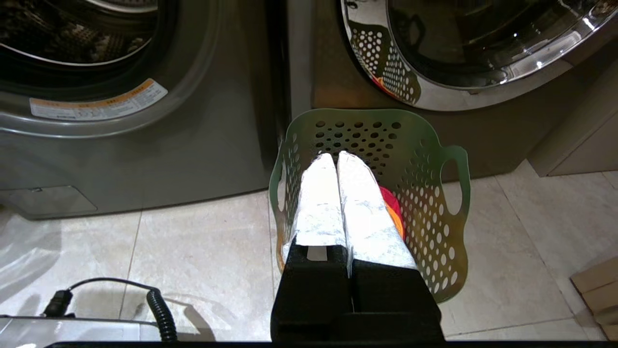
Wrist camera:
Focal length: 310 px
**Let me know the depth of the basket located at (434, 194).**
about 58.2 cm

**Estimate how far from the lens the surface at (460, 28) is.**
about 53.3 cm

**The surface at (186, 143): less than 30 cm from camera? Answer yes or no.**
no

**What is the true 3D distance from the surface at (308, 115) to the surface at (460, 28)?**
about 31.0 cm

